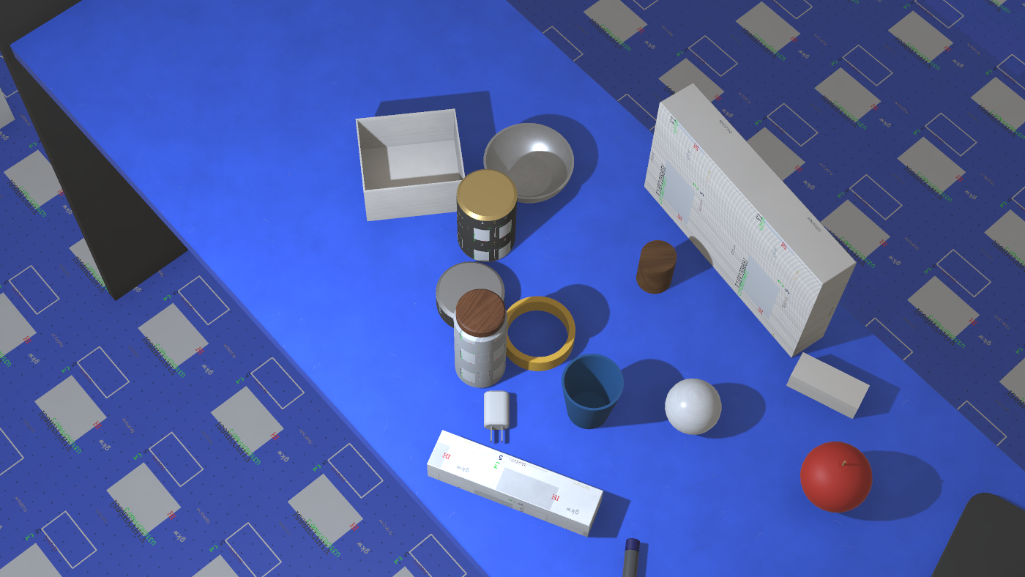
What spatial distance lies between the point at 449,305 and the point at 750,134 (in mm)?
1229

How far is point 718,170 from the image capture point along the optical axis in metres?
1.793

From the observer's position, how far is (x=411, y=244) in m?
1.952

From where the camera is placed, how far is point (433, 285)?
6.313 ft

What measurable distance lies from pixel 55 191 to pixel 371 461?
0.807 metres

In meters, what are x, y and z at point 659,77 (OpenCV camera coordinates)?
(0.287, -0.413, 2.991)

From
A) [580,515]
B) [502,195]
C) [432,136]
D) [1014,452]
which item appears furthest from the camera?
[1014,452]

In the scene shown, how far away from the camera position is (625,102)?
2960 millimetres

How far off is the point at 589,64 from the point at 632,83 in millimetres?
94

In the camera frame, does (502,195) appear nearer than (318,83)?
Yes

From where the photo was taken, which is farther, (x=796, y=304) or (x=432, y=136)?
(x=432, y=136)

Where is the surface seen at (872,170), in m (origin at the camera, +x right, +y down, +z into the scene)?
(0.682, -0.224, 2.900)

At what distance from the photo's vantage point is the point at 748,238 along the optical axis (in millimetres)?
1817

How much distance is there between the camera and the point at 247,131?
6.650 ft

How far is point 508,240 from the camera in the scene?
191.4cm

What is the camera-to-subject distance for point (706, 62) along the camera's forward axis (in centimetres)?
301.0

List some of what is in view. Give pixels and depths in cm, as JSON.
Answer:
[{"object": "plug", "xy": [496, 411], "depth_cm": 182.3}]

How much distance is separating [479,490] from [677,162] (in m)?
0.468
